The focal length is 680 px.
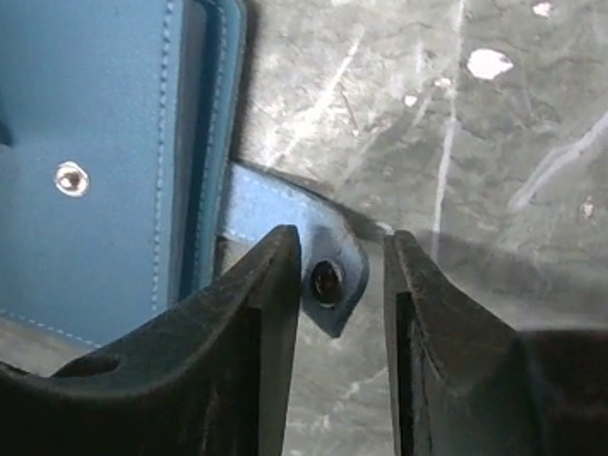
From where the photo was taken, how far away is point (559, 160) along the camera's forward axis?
0.137 metres

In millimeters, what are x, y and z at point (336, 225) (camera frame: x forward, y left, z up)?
(161, -8, 1)

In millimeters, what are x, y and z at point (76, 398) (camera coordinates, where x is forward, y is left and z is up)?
(44, 14, -10)

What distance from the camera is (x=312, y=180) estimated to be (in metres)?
0.162

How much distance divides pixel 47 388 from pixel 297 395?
0.160 m

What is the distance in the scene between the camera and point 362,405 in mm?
188

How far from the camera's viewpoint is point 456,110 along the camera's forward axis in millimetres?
141

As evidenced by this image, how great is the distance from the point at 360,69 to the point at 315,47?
11 mm

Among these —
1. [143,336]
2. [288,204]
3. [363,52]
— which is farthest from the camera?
[288,204]

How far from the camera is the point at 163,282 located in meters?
0.168

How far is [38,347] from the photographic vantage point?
0.747 ft

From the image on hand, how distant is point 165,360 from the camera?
80 mm

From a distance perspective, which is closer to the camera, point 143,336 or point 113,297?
point 143,336

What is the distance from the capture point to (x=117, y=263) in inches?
6.66

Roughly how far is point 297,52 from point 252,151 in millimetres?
28

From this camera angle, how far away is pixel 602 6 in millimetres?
120

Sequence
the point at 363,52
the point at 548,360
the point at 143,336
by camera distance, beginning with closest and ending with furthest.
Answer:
the point at 548,360 → the point at 143,336 → the point at 363,52

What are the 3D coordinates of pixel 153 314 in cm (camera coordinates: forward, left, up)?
(17.5, 3.7, -2.1)

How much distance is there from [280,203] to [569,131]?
2.74 inches

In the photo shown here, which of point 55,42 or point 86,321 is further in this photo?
point 86,321

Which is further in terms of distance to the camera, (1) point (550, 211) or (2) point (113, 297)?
(2) point (113, 297)

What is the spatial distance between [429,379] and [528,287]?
0.093 m
